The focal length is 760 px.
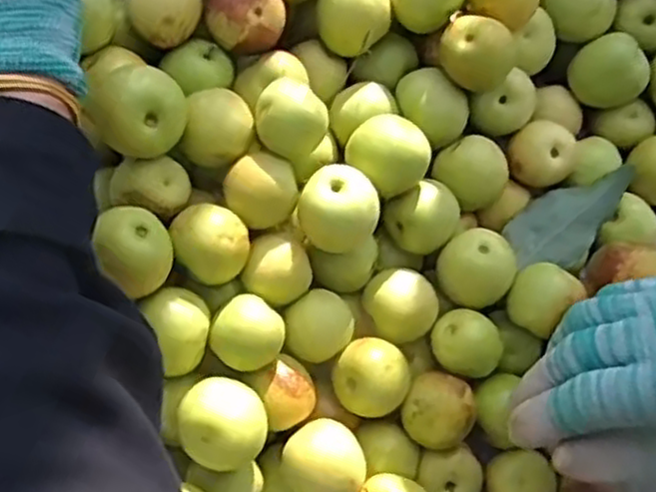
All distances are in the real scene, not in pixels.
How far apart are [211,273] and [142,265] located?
1.24 inches

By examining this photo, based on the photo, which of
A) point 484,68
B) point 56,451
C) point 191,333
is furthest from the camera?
point 484,68

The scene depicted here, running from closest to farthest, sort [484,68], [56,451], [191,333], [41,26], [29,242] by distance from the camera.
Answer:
1. [56,451]
2. [29,242]
3. [41,26]
4. [191,333]
5. [484,68]

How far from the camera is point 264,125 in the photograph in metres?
0.34

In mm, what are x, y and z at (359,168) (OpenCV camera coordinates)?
(15, -36, 356)

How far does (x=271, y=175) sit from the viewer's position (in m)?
0.34

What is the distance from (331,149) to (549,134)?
11.6 centimetres

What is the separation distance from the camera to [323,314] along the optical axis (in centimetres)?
35.8

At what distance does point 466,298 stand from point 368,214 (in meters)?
0.07

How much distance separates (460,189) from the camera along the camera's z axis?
388mm

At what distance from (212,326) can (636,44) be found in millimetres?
267

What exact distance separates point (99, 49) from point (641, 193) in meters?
0.29

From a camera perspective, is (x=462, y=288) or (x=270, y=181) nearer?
(x=270, y=181)

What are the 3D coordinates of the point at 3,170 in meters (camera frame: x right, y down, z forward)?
(-0.097, -0.023, 0.224)

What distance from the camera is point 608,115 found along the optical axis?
0.43 meters

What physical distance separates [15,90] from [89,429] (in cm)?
11.9

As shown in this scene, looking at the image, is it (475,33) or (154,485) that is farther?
(475,33)

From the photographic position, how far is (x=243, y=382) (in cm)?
33.5

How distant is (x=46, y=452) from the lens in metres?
0.20

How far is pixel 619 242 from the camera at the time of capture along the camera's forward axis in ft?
1.27

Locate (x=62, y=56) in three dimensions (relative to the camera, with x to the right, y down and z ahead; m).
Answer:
(-0.093, -0.067, 0.266)

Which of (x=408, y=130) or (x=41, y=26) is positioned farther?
(x=408, y=130)

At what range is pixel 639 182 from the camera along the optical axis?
1.364 feet
